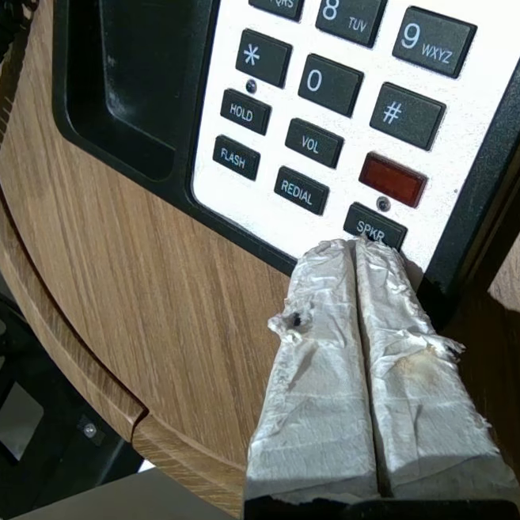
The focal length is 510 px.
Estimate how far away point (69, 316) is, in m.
0.249
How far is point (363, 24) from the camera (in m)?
0.107
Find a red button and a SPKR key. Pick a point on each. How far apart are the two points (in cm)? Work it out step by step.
Red button: pixel (392, 180), depth ~ 11.3 cm
SPKR key: pixel (376, 225), depth ~ 11.8 cm
Gap in the image plane ~ 1.0 cm
Depth gap = 11.8 - 11.3 = 0.5 cm
Distance = sqrt(gap in the image plane**2 + depth gap**2) = sqrt(1.0**2 + 0.5**2) = 1.1 cm
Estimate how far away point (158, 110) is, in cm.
16.3
